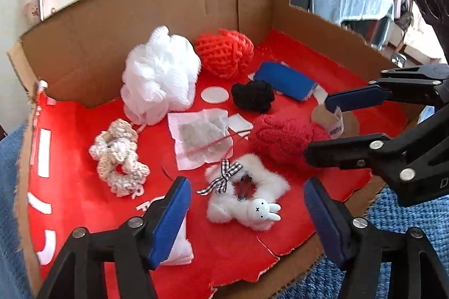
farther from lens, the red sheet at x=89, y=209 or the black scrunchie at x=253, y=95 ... black scrunchie
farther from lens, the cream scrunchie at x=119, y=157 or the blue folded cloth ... blue folded cloth
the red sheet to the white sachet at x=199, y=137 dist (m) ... 0.117
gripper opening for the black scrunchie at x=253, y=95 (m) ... 0.045
